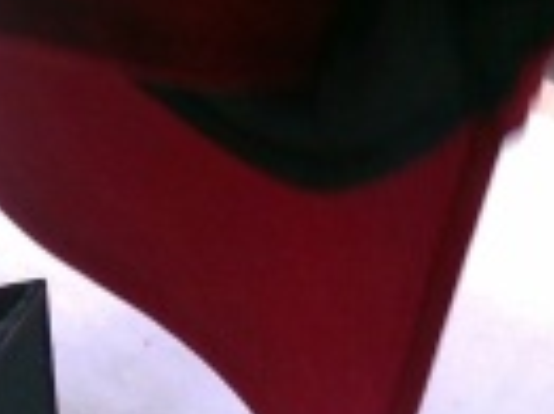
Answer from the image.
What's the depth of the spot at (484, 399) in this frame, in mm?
~328 mm.
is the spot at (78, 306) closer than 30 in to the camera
Yes.
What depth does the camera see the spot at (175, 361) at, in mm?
~307 mm.
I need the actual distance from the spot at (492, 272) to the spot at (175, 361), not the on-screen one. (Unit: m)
~0.162 m.
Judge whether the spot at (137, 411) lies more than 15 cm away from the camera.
Yes.
